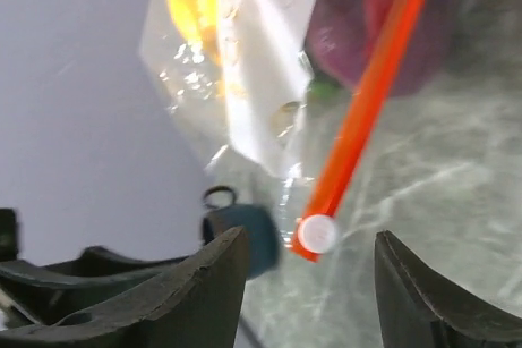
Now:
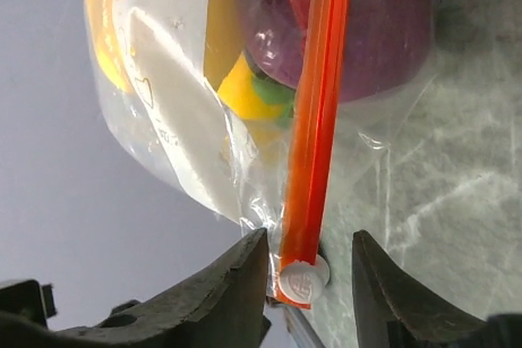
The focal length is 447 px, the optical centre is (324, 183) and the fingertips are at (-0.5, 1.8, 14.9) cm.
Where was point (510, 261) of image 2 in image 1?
[472, 232]
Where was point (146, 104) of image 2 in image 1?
[226, 61]
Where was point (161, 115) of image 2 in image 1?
[239, 72]
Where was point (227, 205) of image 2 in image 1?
[269, 163]
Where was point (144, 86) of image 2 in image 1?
[232, 46]
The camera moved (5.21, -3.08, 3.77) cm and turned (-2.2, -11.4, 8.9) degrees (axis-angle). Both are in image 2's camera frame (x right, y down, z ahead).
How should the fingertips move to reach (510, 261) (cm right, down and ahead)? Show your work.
Match in image 1: (472, 232)
Lens distortion: small
With the camera's turn undone = (472, 232) rotated by (2.2, 11.4, -8.9) degrees = (583, 186)
Shift in y = 186 − 261 = -75 px
Pixels from centre = 186 − 183 = 3 px
Depth = (focal length × move down − pixels from centre × move ahead) ÷ shift = (447 × (-3.08) − 3 × 3.77) ÷ (-75) = (-1376.76 − 11.31) ÷ (-75) = -1388.07 ÷ (-75) = 18.5 cm
Right of the camera = (x − centre x) × depth ÷ focal length = (510 − 324) × 18.5 ÷ 447 = 7.7 cm
Down from the camera = (y − centre y) × depth ÷ focal length = (261 − 183) × 18.5 ÷ 447 = 3.2 cm
From the fingertips = (right, down, depth) − fingertips = (7.7, 3.2, 18.5) − (-0.5, 1.8, 14.9) = (8.2, 1.4, 3.6) cm
Between the fingers? no
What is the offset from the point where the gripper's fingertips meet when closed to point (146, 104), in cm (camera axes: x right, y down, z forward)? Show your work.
Match in image 1: (226, 61)
Lens distortion: small
With the camera's turn undone = (226, 61) rotated by (2.2, 11.4, -8.9) degrees = (297, 56)
Shift in x = 297 − 146 = 151 px
Pixels from centre = 297 − 324 = -27 px
Depth = (focal length × move right − pixels from centre × move ahead) ÷ shift = (447 × 5.21 − (-27) × 3.77) ÷ 151 = (2328.87 − (-101.79)) ÷ 151 = 2430.66 ÷ 151 = 16.1 cm
Right of the camera = (x − centre x) × depth ÷ focal length = (146 − 324) × 16.1 ÷ 447 = -6.4 cm
Down from the camera = (y − centre y) × depth ÷ focal length = (104 − 183) × 16.1 ÷ 447 = -2.8 cm
From the fingertips = (right, down, depth) − fingertips = (-6.4, -2.8, 16.1) − (-0.5, 1.8, 14.9) = (-5.9, -4.6, 1.2) cm
Between the fingers? no
